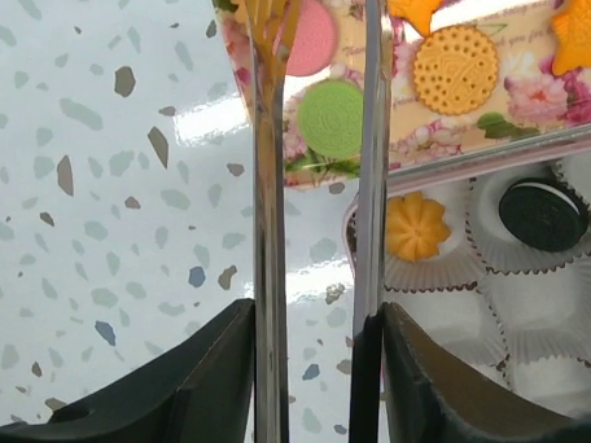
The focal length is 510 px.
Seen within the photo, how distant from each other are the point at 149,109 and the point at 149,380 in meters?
0.270

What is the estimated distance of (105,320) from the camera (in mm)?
382

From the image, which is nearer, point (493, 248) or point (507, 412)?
point (507, 412)

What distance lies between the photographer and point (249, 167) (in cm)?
32.6

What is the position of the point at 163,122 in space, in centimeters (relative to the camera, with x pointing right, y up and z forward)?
(-8.3, 6.3, 33.2)

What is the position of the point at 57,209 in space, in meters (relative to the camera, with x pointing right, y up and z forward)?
(-0.164, 0.009, 0.367)

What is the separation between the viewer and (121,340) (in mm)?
384

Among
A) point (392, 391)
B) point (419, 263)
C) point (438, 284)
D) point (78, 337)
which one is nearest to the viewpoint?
point (392, 391)

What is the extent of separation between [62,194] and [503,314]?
304mm

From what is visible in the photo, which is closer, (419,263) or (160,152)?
(419,263)

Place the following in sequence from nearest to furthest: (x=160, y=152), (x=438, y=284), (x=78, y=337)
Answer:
1. (x=438, y=284)
2. (x=160, y=152)
3. (x=78, y=337)

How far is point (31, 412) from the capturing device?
423 mm

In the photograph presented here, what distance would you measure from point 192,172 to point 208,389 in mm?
257

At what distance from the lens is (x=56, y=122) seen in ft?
1.147

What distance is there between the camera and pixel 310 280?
1.103 feet

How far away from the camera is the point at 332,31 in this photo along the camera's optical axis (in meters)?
0.284

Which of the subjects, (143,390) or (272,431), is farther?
(272,431)

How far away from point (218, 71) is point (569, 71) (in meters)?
0.204

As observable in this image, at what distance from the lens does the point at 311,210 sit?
0.324m

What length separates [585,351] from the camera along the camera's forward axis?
27.3 cm

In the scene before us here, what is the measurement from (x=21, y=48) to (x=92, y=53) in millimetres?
50

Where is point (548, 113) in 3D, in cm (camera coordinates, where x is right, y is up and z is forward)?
(14.2, 6.1, 27.0)

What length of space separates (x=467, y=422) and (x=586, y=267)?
245 mm
